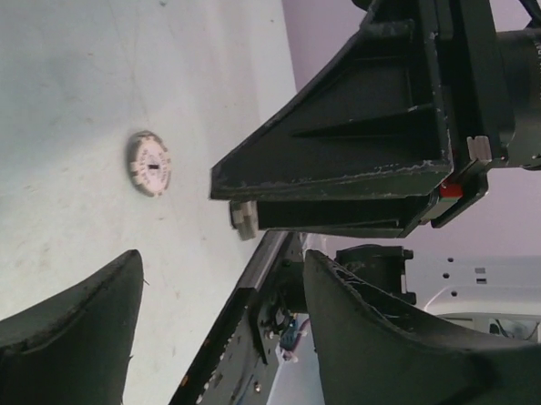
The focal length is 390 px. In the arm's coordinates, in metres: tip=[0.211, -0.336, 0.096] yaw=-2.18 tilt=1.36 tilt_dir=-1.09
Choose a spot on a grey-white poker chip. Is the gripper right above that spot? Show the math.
Grey-white poker chip: pixel (148, 152)
Spot straight below the gripper: (50, 264)
Offset right in the image ≈ 0.064 m
Offset up in the image ≈ 0.074 m
Image right, in the arm's axes = (cos(yaw), sin(yaw)) = (cos(-2.18), sin(-2.18)) = (-0.572, -0.820)
Image up, in the arm's axes = (-sin(yaw), cos(yaw)) = (0.820, -0.572)
Move = offset right · image right + offset up · image up = 0.064 · (-0.572, -0.820) + 0.074 · (0.820, -0.572) = (0.024, -0.095) m
Goal = tip + move = (0.211, -0.336) + (0.024, -0.095) = (0.235, -0.431) m
Length of the move = √(0.024² + (-0.095)²) = 0.098 m
Lined up (within 0.02 m)? 0.098 ≥ 0.02, so no
